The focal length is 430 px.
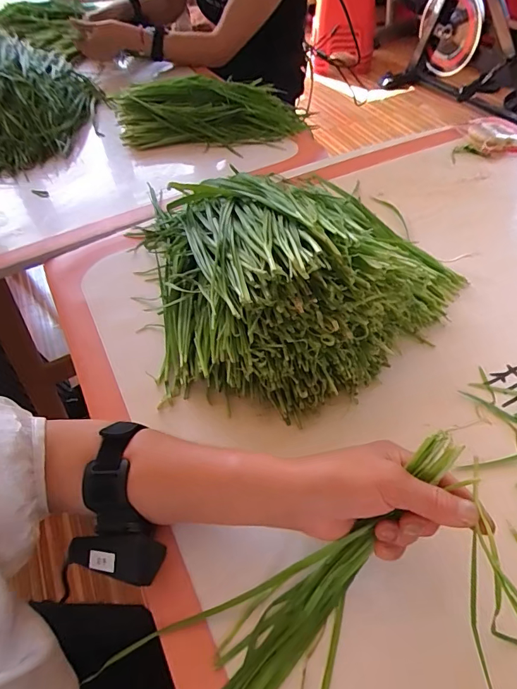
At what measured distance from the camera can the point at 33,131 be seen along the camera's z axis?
2.332 ft

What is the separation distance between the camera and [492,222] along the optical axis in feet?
1.89

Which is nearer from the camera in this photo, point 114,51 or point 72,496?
point 72,496

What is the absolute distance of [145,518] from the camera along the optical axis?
1.050 feet

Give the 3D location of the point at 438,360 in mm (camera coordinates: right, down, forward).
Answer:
(183, 16, 440)

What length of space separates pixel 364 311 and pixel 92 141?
0.66m

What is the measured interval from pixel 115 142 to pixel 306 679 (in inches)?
31.45

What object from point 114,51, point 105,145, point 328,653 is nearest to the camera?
point 328,653

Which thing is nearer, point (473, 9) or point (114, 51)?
point (114, 51)

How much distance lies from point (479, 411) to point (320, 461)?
198mm

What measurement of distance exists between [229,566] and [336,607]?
0.277 ft

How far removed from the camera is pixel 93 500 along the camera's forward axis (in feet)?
1.04

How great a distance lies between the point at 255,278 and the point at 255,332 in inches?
2.00

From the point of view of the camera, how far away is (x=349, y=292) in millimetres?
372

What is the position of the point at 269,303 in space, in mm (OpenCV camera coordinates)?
(9, -33, 352)

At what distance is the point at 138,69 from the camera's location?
0.96 m

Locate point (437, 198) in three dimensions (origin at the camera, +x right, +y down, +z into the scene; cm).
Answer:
(25.7, -21.0, 62.0)

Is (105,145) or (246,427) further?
(105,145)

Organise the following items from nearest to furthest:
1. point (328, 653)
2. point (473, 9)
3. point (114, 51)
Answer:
point (328, 653)
point (114, 51)
point (473, 9)

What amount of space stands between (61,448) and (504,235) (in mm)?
566

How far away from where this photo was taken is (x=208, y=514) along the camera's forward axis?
0.31 meters

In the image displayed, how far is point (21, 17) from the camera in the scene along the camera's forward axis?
1.01 meters

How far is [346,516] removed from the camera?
28.2 centimetres
